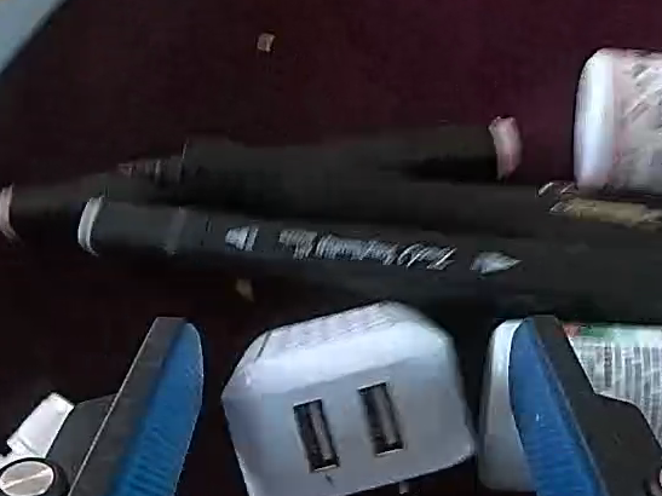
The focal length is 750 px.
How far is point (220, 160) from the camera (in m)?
0.17
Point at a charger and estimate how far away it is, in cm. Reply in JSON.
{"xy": [344, 403], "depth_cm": 11.3}
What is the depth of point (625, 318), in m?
0.14
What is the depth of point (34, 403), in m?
0.17
